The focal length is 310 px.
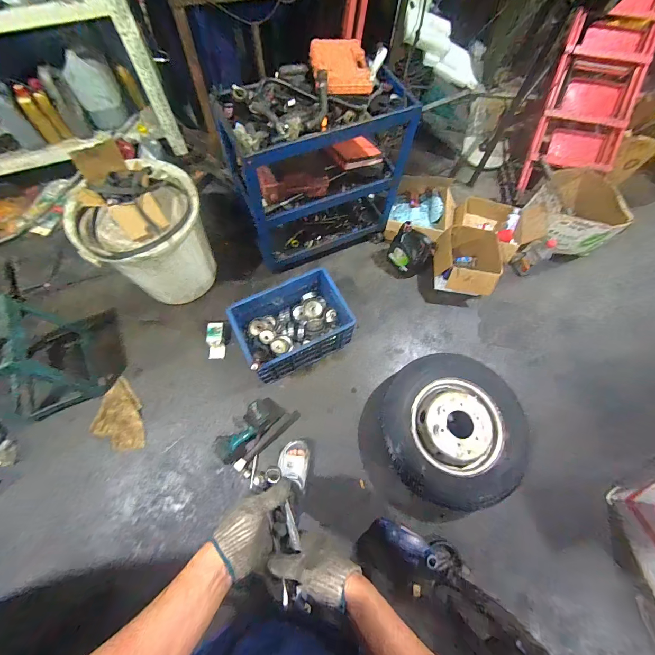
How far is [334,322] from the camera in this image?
1513 mm

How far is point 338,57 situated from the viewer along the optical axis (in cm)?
116.2

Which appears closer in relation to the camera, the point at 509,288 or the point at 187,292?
the point at 187,292

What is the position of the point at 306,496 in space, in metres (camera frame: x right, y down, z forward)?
(-0.095, 0.748, 1.380)

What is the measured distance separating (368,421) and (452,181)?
1.467m

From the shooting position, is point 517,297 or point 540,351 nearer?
point 540,351

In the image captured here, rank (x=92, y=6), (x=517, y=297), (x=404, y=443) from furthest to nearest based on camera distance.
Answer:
(x=517, y=297) → (x=92, y=6) → (x=404, y=443)

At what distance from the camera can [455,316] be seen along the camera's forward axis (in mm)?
1698

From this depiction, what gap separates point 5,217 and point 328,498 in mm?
2365

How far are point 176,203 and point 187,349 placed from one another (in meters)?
0.686

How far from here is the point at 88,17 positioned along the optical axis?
54.70 inches

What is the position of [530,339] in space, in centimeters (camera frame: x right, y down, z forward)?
(113.4, 6.9, 173.3)

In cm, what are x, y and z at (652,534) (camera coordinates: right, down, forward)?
(133.7, 85.3, 128.0)

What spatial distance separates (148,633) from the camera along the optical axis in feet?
1.150

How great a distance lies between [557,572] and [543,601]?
13.0 centimetres

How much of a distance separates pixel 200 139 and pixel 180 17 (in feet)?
2.039

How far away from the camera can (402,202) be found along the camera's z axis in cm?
193.3

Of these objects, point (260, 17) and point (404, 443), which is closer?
point (404, 443)

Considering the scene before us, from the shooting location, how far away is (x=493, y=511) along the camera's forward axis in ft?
4.560

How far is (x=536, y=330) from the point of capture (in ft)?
5.690

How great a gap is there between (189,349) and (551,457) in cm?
195.0

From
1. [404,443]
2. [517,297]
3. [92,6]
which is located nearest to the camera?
[404,443]

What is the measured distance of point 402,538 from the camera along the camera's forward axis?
43.81 inches
